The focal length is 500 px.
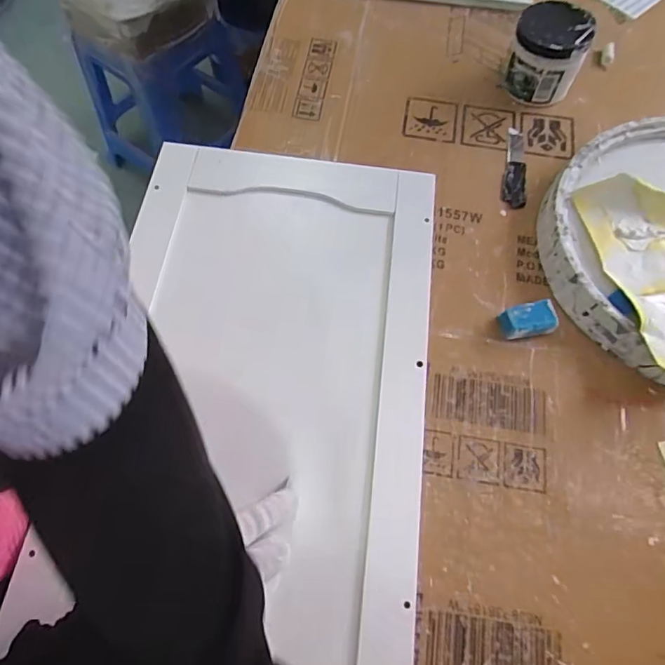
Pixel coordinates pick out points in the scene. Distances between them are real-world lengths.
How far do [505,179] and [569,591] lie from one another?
0.389 metres

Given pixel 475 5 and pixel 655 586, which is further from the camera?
pixel 475 5

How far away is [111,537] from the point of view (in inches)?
9.05

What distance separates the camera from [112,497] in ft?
0.777

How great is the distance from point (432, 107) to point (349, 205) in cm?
16.8

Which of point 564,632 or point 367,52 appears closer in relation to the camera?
point 564,632

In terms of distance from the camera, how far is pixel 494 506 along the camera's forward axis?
0.414 m

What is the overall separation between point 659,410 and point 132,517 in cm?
42.9

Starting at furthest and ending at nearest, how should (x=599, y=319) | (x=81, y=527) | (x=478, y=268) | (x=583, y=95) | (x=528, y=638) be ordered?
(x=583, y=95) → (x=478, y=268) → (x=599, y=319) → (x=528, y=638) → (x=81, y=527)

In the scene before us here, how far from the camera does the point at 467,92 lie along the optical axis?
57.8 centimetres

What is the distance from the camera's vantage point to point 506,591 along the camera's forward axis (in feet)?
1.274

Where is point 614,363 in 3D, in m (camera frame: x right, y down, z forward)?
(0.256, 0.028, 0.457)

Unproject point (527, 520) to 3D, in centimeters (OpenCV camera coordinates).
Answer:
(15.8, 15.2, 40.9)

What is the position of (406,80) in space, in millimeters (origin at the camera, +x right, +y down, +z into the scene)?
(86, -292, 584)

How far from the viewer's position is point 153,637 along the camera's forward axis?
0.213 m

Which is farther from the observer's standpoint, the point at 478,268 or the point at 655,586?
the point at 478,268

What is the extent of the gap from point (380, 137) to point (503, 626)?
480 mm

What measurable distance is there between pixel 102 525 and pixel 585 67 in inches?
25.79

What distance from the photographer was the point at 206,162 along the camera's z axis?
53.7cm

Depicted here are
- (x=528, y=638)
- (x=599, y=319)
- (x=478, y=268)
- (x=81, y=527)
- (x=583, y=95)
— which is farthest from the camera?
(x=583, y=95)

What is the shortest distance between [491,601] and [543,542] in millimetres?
63

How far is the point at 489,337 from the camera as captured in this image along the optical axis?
18.46 inches

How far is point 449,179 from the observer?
1.759 feet
